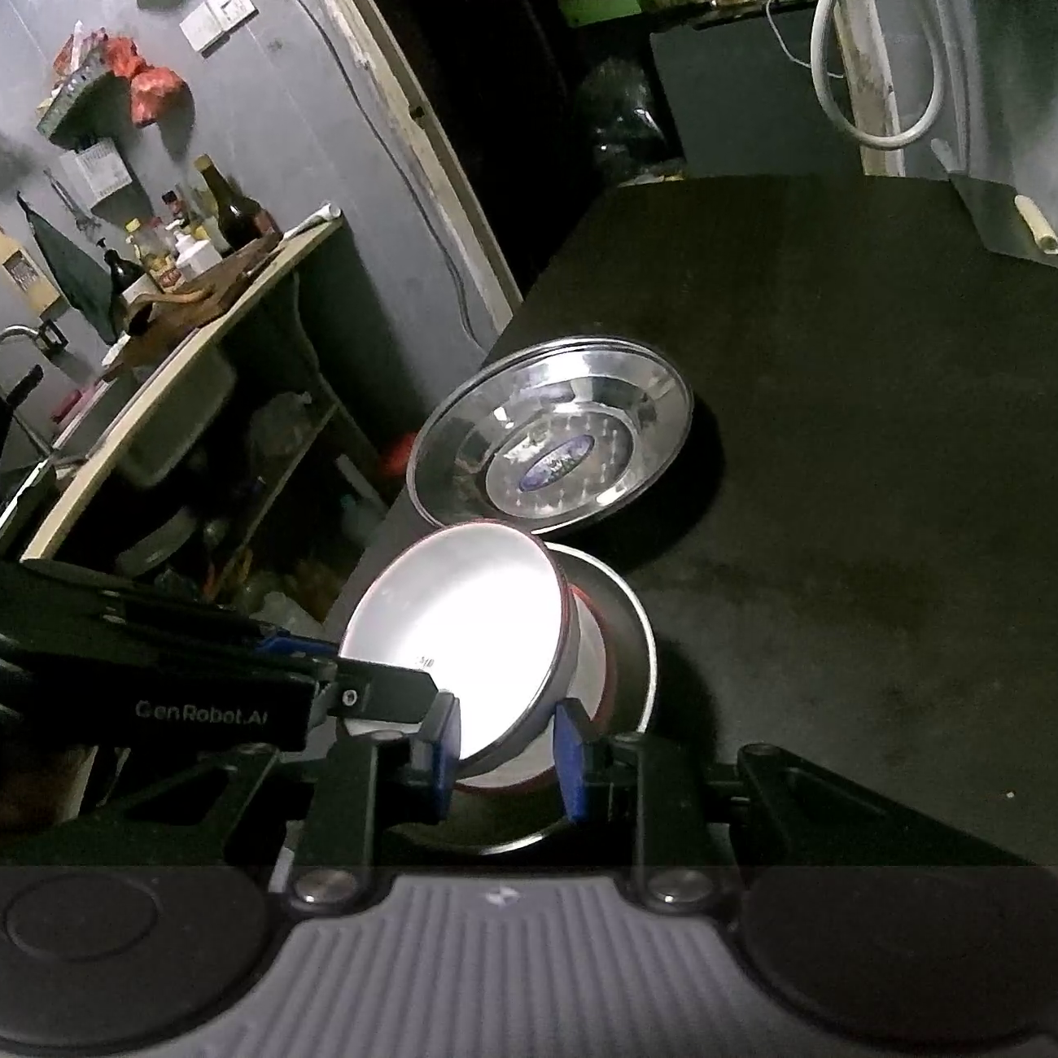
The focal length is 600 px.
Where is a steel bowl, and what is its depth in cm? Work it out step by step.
Location: (557, 435)
Edges: (414, 503), (680, 377)
Size in the image = sqrt((680 - 414)^2 + (503 - 377)^2) = 294 px
True size ≈ 16.0 cm
Distance = focal length * true size / size in the image = 600 * 16.0 / 294 = 32.7 cm
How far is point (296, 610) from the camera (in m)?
1.142
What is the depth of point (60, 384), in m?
1.000
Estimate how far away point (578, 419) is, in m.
0.347
